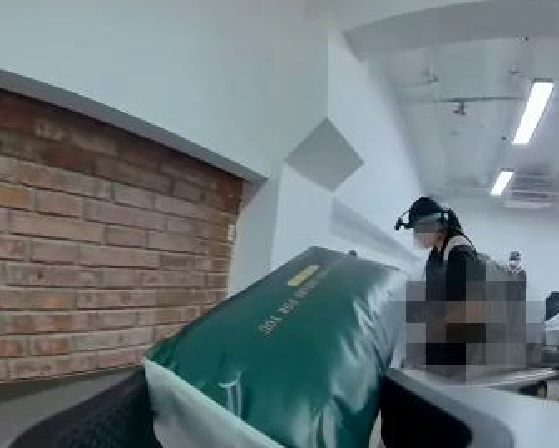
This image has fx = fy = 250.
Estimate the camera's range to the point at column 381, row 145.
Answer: approximately 2120 millimetres
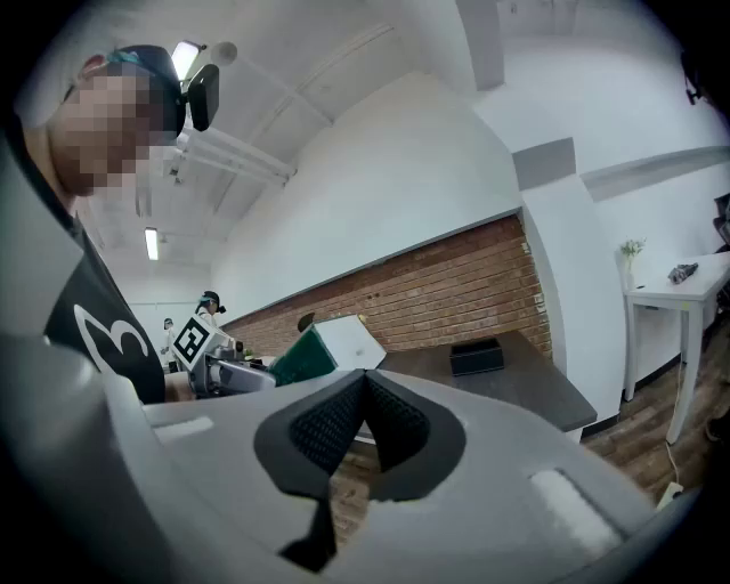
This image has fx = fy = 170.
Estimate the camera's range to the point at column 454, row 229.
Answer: approximately 884 millimetres
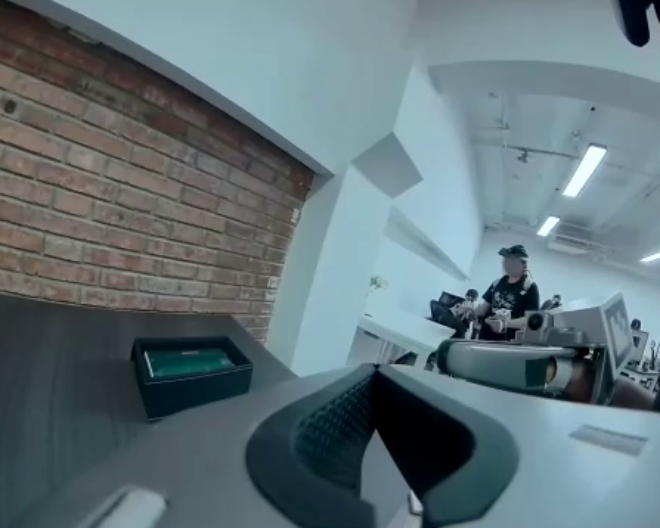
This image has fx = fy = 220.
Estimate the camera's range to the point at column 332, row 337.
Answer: approximately 1052 millimetres
